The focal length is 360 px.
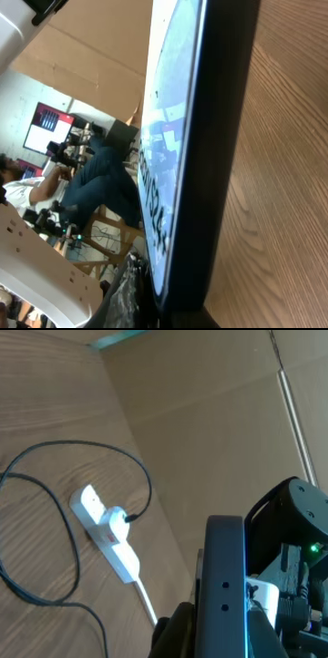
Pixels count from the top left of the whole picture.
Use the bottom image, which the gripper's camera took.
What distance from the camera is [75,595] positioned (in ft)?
1.806

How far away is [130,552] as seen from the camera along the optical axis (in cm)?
70.7

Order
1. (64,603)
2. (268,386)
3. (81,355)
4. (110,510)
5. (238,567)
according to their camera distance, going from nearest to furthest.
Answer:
1. (238,567)
2. (64,603)
3. (110,510)
4. (81,355)
5. (268,386)

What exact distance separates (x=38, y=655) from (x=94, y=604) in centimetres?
14.4

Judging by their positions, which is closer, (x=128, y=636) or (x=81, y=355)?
(x=128, y=636)

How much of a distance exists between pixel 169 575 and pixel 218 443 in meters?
0.376

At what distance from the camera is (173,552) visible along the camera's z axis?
3.394 feet

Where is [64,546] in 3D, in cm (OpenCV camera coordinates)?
(-14.7, 7.7, 56.2)

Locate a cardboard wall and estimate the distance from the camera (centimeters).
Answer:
(317, 383), 89.4 centimeters

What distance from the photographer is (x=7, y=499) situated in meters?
0.483

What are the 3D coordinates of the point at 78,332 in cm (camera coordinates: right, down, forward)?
(-17.7, -34.0, 78.6)

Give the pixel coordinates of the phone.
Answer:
(221, 593)

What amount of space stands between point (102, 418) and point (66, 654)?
1.742ft

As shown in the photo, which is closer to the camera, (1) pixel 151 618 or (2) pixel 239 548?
(2) pixel 239 548

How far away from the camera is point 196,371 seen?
945 millimetres

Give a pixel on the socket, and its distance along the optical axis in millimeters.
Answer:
(107, 529), 623 millimeters

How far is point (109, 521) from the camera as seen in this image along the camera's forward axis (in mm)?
621

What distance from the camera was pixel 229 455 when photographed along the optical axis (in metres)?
0.994

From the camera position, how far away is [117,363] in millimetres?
981

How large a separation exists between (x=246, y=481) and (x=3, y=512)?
0.690 m
